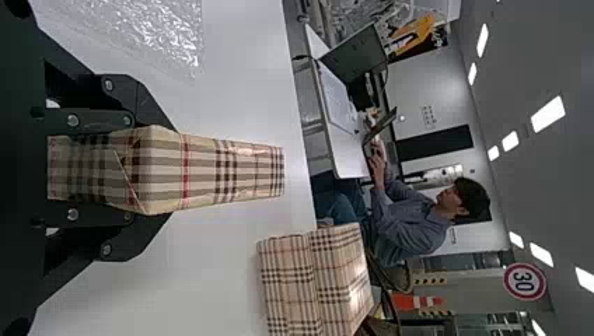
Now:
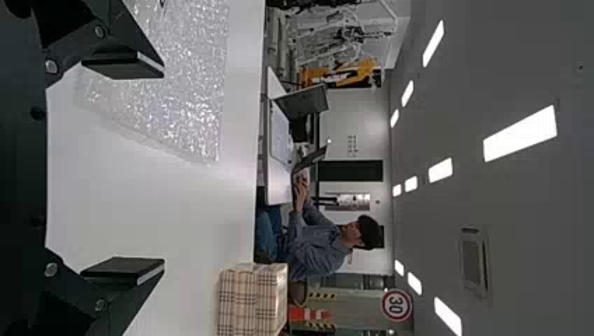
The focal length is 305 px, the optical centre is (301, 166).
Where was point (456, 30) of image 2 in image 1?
out of view
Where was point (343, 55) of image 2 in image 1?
[397, 19]
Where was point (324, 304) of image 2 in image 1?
[434, 289]
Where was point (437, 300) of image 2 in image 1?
[579, 270]
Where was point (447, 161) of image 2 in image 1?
[554, 101]
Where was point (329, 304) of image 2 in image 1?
[440, 289]
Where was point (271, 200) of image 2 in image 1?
[341, 173]
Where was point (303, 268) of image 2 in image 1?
[398, 249]
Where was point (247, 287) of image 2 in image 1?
[295, 257]
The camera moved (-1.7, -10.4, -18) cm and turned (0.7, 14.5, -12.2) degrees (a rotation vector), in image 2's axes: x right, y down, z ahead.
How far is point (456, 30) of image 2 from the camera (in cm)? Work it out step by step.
Match in image 1: out of view, so can't triangulate
Depth by eye ≈ 436.9 cm
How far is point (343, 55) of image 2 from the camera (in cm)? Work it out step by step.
Match in image 1: (397, 19)
Lens distortion: small
With the camera's turn undone = (397, 19) rotated by (-0.7, -14.5, 12.2) degrees = (343, 46)
Shift in y = 46 − 55 = -9 px, too small to triangulate
Depth by eye ≈ 519.2 cm
